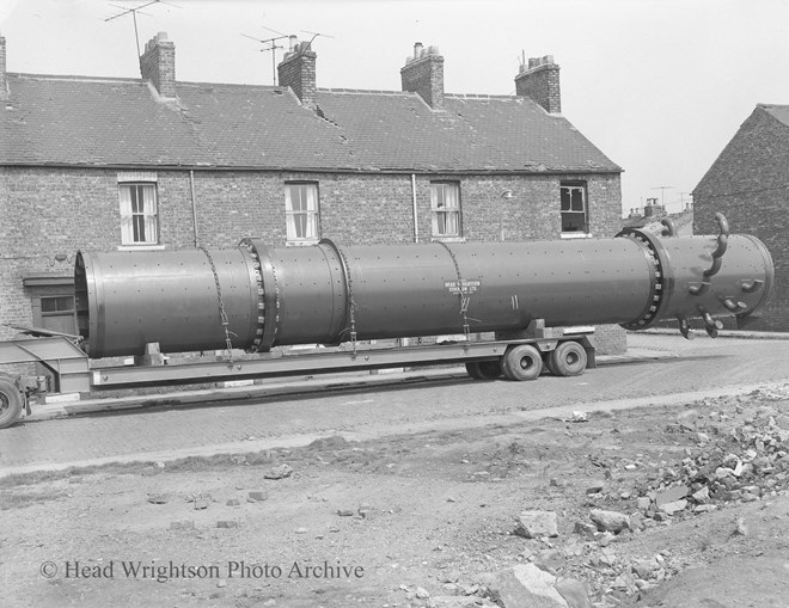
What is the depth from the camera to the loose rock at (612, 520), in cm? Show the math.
Edges: (589, 518), (630, 524)
Actual size across the line of sight ~ 34.5 cm
Apparent size = sqrt((630 - 589)**2 + (524 - 518)**2) = 41 px
Focal length ~ 910 px
Depth = focal length * actual size / apparent size = 910 * 34.5 / 41 = 765.7 cm
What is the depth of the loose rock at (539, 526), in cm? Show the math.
Edges: (515, 524), (557, 523)
Actual size across the line of sight ~ 35.6 cm
Apparent size = sqrt((557 - 515)**2 + (524 - 523)**2) = 42 px
Depth = focal length * actual size / apparent size = 910 * 35.6 / 42 = 771.3 cm
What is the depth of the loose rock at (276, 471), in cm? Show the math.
Edges: (263, 476), (292, 469)
Actual size across the line of sight ~ 33.7 cm
Apparent size = sqrt((292 - 263)**2 + (476 - 469)**2) = 30 px
Depth = focal length * actual size / apparent size = 910 * 33.7 / 30 = 1022.2 cm
